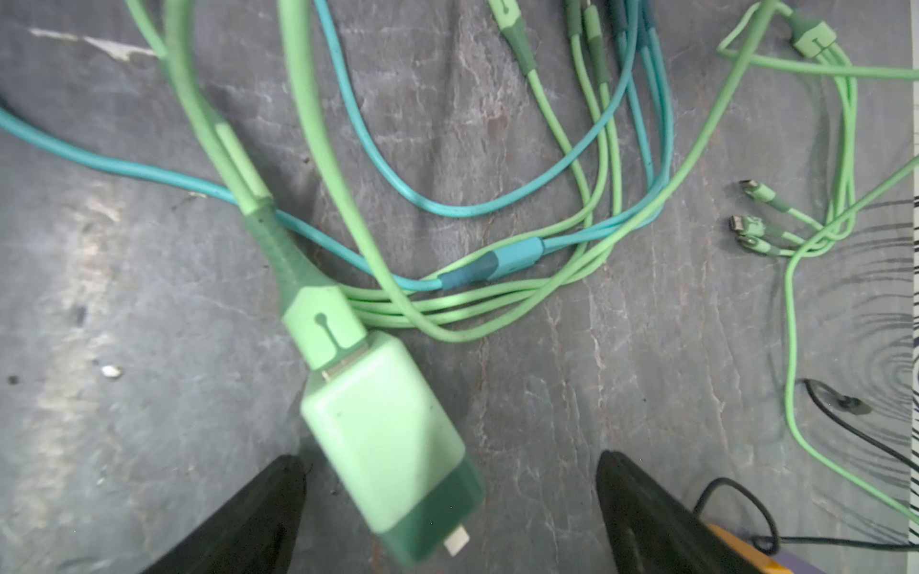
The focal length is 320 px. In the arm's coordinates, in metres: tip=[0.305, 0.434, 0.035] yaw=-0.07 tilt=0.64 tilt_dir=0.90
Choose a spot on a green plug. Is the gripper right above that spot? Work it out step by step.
Green plug: pixel (387, 447)
Going straight down, the gripper lands at: (445, 467)
Offset right in the picture ≈ -0.021 m
Offset up in the picture ≈ 0.015 m
Picture right, in the arm's axes = (cos(yaw), sin(yaw)) = (cos(-0.07), sin(-0.07)) = (0.998, -0.070)
Picture up, in the arm's axes = (-sin(yaw), cos(yaw)) = (0.070, 0.998)
Move = offset right × picture right + offset up × picture up = -0.021 × (0.998, -0.070) + 0.015 × (0.070, 0.998) = (-0.020, 0.016) m
Target = tip + move = (0.305, 0.434) + (-0.020, 0.016) = (0.285, 0.450) m
Length of the move = √((-0.020)² + 0.016²) = 0.026 m
Lined up (within 0.02 m)? 0.026 ≥ 0.02, so no
